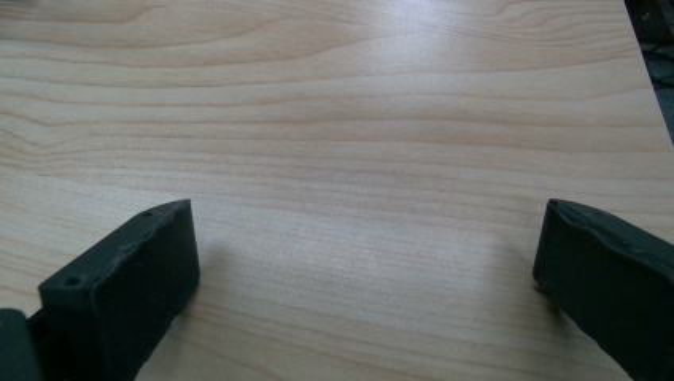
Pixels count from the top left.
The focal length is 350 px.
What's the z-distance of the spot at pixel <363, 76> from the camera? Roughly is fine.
~130 mm

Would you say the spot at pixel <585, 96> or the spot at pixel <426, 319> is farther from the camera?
the spot at pixel <585, 96>

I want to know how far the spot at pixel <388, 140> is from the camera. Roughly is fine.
~117 mm

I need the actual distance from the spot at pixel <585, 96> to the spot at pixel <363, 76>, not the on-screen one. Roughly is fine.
~82 mm

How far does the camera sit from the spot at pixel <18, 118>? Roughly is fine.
~122 mm

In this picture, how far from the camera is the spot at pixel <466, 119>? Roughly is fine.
~121 mm

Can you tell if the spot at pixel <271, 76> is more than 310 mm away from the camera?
no

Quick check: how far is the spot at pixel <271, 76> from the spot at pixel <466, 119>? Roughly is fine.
~73 mm

